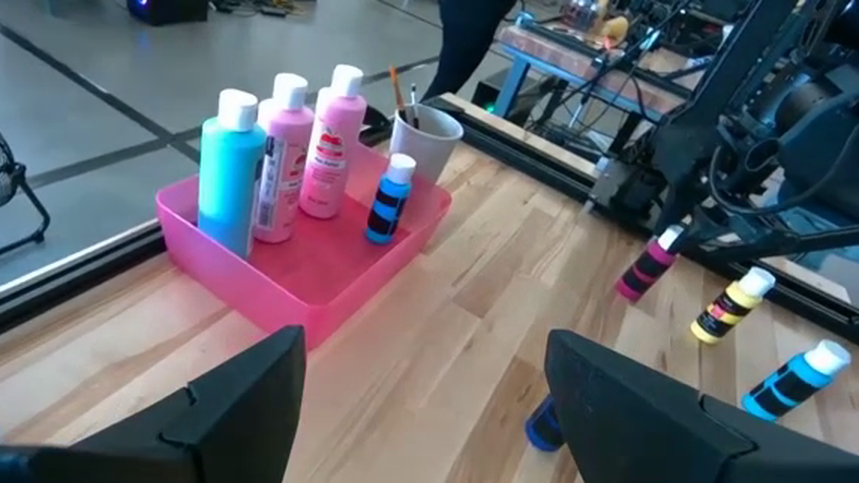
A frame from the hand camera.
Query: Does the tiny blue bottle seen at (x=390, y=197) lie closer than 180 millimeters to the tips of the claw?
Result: no
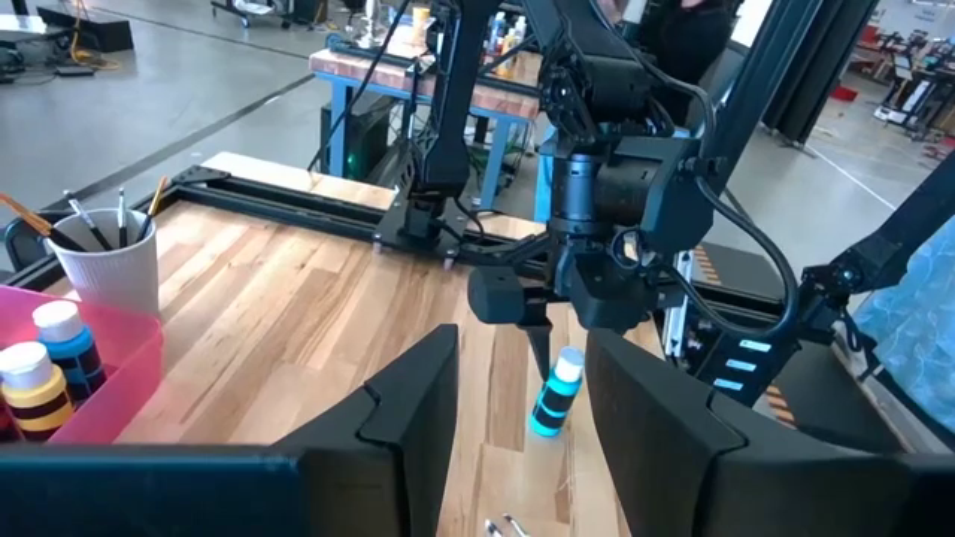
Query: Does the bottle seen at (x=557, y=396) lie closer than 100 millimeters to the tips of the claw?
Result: no
